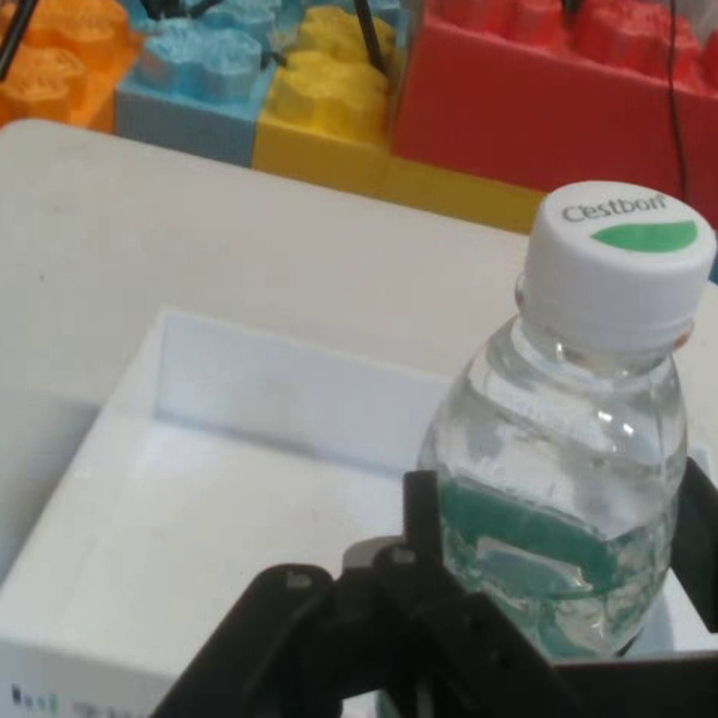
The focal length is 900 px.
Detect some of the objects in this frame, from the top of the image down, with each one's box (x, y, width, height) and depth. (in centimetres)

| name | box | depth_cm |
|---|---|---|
| yellow toy block | [253, 6, 142, 190] | 99.6 |
| blue toy block | [115, 19, 160, 147] | 98.0 |
| yellow toy block | [380, 157, 164, 78] | 101.9 |

